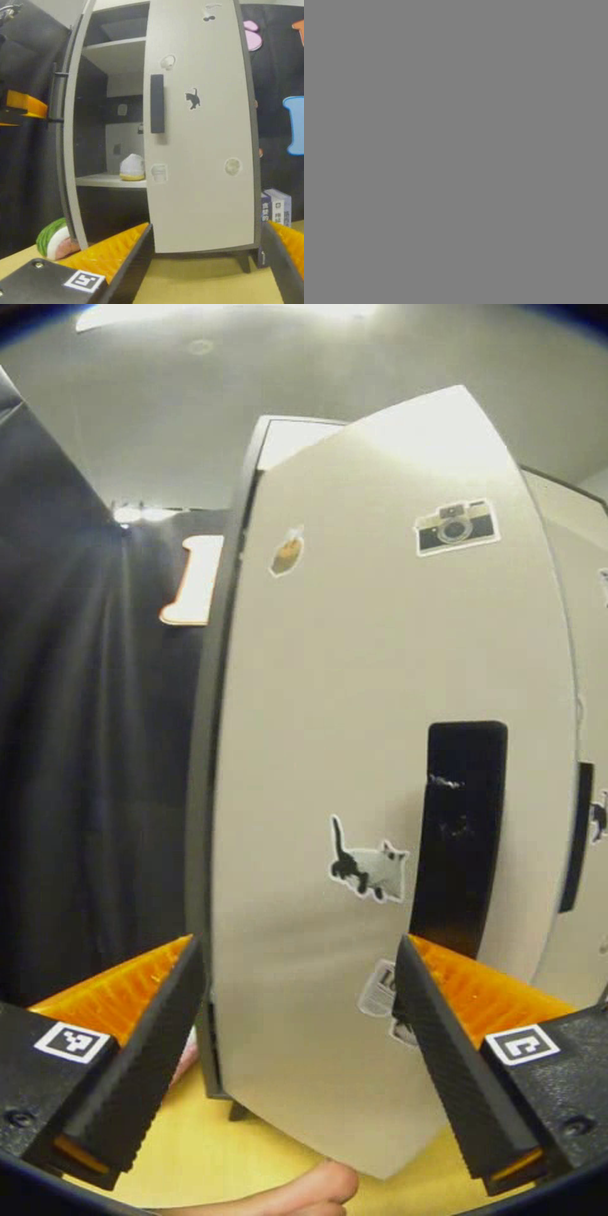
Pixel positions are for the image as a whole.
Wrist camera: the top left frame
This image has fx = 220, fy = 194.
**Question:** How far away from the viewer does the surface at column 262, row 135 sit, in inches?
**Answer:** 34.6 inches

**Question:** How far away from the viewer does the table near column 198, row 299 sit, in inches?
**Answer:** 15.6 inches

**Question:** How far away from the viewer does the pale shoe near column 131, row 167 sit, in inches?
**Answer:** 22.3 inches

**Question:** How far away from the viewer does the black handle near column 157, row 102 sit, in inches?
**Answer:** 18.7 inches

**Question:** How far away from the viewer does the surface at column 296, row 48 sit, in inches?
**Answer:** 31.3 inches

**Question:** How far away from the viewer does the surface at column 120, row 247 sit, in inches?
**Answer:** 4.7 inches

